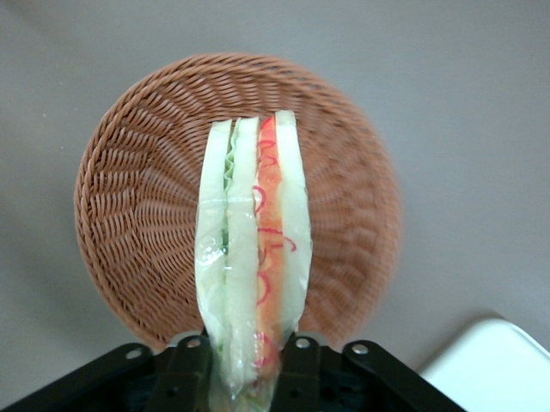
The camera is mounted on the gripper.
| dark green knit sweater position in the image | not in frame |
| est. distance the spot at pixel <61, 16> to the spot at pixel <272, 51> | 213 mm |
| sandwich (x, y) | <253, 250> |
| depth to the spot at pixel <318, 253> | 340 mm |
